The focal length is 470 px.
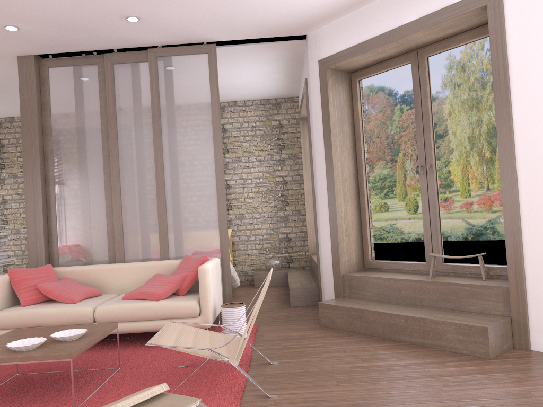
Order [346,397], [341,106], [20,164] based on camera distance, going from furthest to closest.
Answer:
[20,164] > [341,106] > [346,397]

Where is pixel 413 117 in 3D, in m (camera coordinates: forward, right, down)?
(4.81, 1.46, -0.88)

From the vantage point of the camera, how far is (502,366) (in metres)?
3.33

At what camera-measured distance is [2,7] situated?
4310 millimetres

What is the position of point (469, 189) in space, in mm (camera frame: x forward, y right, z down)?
(4380, 1845, -131)

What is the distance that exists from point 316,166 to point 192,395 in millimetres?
3047

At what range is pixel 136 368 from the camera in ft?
12.5

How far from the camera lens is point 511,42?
145 inches

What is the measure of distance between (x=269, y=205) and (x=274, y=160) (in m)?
0.81

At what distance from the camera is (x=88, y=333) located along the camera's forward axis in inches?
138

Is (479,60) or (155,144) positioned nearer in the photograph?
(479,60)

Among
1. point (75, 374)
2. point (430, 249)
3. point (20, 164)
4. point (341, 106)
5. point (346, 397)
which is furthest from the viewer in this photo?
point (20, 164)

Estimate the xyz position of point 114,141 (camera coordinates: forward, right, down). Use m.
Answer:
(5.53, -1.85, -0.73)

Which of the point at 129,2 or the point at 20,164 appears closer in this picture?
the point at 129,2

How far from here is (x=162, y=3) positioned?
14.6 feet

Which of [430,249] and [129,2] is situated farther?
[430,249]

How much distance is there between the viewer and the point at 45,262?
5.47 m

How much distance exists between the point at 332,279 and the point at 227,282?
3.94ft

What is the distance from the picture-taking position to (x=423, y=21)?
13.9 ft

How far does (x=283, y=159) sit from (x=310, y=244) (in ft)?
5.22

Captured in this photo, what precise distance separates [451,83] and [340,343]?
2.65 metres

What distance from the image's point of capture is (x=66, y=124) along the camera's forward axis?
5606 mm

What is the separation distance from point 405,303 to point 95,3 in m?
4.06
